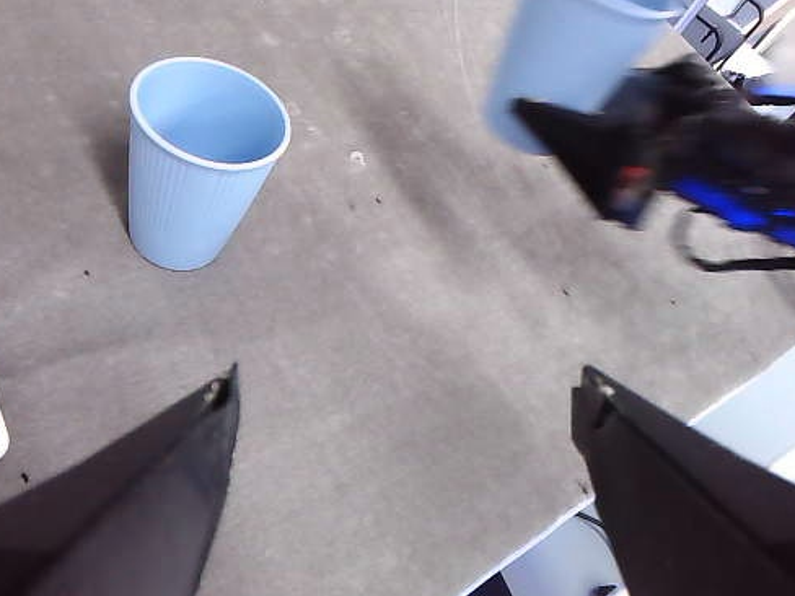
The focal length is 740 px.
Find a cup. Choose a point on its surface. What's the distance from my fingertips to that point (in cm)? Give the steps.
Where the fingertips would meet: at (407, 394), depth ≈ 13.3 cm
Cup: at (209, 134), depth ≈ 44.5 cm
Forward = object depth - fingertip depth = 44.5 - 13.3 = 31.2 cm
Right of the fingertips ≈ -11.9 cm
Down from the fingertips ≈ -9.4 cm
Straight-line distance = √(forward² + right² + down²) = √(31.2² + (-11.9)² + (-9.4)²) = 34.7 cm
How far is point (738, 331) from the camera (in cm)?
64.1
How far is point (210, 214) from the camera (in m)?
0.401
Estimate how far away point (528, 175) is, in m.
0.658
